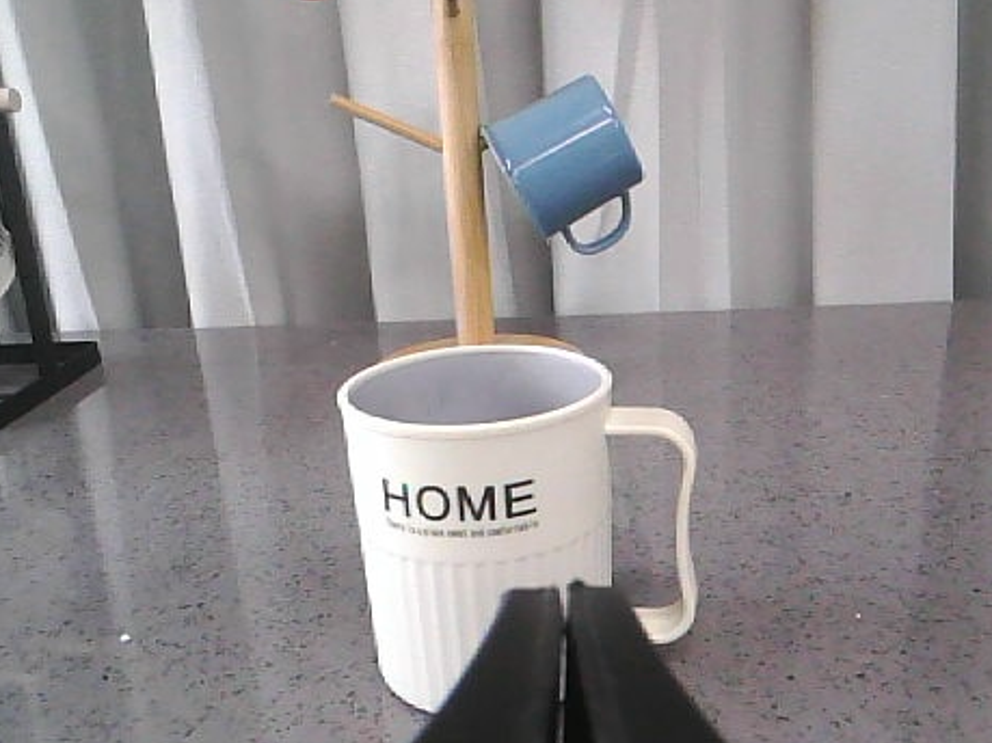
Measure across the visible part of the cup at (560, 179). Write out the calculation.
Actual size ≈ 6.7 cm
Edges: (521, 200), (630, 143)
Apparent size = √((630 − 521)² + (200 − 143)²) = 123 px
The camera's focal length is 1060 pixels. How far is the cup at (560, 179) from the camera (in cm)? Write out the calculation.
Depth = focal length × actual size / apparent size = 1060 × 6.7 / 123 = 57.7 cm
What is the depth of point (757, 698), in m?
0.33
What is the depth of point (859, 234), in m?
0.74
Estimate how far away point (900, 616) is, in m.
0.37
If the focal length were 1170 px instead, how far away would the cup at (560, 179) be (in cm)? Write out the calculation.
Depth = focal length × actual size / apparent size = 1170 × 6.7 / 123 = 63.7 cm
